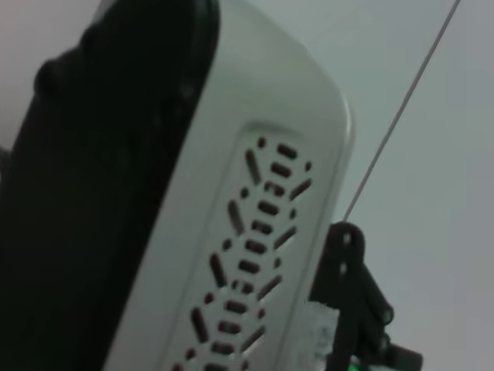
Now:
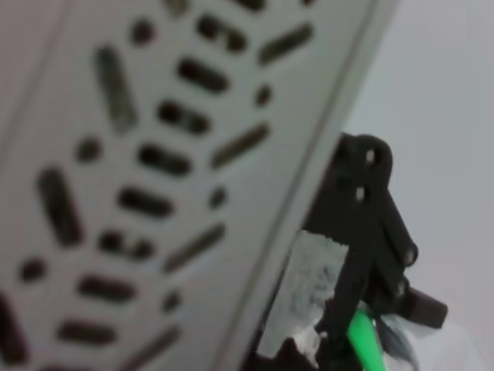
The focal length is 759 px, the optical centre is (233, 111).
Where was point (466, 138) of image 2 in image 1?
[490, 207]
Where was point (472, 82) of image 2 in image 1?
[489, 154]
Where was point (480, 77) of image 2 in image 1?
out of view
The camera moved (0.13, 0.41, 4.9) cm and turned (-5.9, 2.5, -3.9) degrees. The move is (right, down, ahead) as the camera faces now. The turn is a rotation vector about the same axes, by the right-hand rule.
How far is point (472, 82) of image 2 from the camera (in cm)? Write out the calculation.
Same point in image 1: (489, 154)
Lens distortion: small
Without the rotation = (489, 154) rotated by (5.9, -2.5, 3.9) degrees = (451, 92)
Shift in x = 451 - 472 = -21 px
Pixels from centre = 451 - 233 = 218 px
Depth = (focal length * move right - pixels from centre * move ahead) / shift = (759 * 0.13 - 218 * 4.9) / (-21) = (98.67 - 1068.2) / (-21) = -969.53 / (-21) = 46.2 cm
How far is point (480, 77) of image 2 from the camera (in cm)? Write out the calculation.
Same point in image 1: out of view, so can't triangulate
Depth by eye ≈ 46.5 cm
